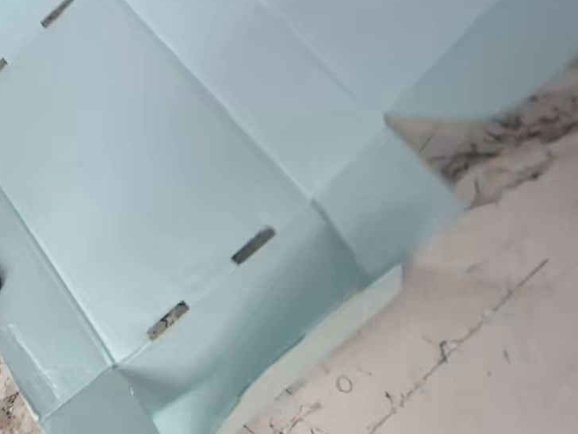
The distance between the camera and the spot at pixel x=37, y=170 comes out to 22.1 cm.
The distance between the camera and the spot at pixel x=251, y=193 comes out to 22.3 cm.
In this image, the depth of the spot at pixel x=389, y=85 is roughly 21.8 cm.
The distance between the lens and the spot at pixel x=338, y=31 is 22.2 cm.
